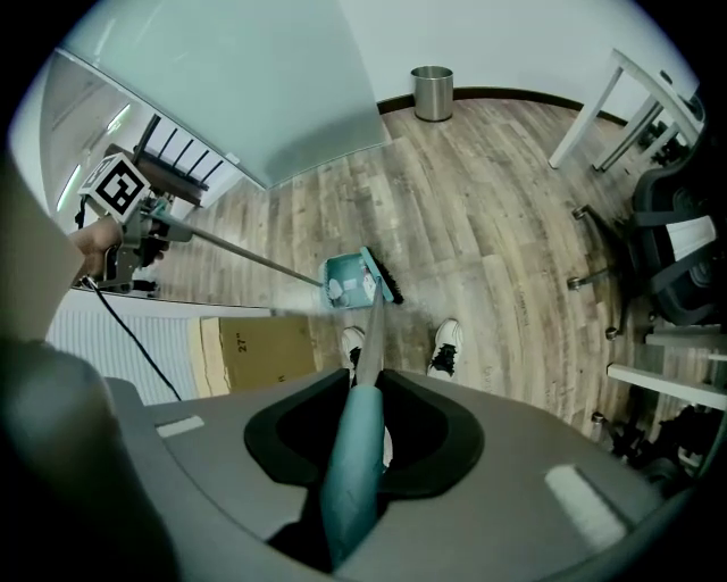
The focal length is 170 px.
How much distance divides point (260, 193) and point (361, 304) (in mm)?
1134

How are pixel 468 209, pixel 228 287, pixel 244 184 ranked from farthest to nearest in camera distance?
1. pixel 244 184
2. pixel 228 287
3. pixel 468 209

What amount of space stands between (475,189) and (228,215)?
5.775ft

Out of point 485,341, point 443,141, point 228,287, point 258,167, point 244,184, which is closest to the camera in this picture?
point 485,341

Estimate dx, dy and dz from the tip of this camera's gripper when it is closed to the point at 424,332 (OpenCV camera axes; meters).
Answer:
(0.238, 0.125, 0.547)

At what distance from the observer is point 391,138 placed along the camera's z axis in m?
0.81

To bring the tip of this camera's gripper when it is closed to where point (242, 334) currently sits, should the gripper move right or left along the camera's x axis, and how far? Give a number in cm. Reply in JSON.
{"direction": "left", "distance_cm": 37.5}

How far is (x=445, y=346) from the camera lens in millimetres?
558

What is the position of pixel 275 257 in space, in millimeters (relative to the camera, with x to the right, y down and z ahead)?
(-532, -178, 922)

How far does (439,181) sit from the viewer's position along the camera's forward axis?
706 mm

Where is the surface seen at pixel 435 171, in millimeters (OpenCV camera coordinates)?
(341, -578, 716)

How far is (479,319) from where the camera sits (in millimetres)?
596

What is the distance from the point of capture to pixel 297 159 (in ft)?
2.78

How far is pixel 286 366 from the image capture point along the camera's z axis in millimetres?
588

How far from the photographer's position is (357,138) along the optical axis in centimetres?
76.6

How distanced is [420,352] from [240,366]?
25.00 inches

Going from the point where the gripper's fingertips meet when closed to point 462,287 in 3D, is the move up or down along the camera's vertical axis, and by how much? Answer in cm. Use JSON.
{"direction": "up", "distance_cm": 5.7}

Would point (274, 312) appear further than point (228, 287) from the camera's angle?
No

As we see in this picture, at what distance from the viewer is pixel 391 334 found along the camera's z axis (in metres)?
0.69

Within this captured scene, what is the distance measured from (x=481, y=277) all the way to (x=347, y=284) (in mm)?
569

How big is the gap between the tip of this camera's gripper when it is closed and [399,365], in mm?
635

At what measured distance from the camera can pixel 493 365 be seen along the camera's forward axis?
0.56 meters

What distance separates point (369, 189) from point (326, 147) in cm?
38.5

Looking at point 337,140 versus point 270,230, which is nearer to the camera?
point 337,140

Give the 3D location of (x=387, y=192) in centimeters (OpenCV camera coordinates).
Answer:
(10.4, -46.7, 77.2)

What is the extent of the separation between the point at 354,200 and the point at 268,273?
0.64 metres

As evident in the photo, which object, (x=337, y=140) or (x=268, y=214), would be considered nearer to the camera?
(x=337, y=140)
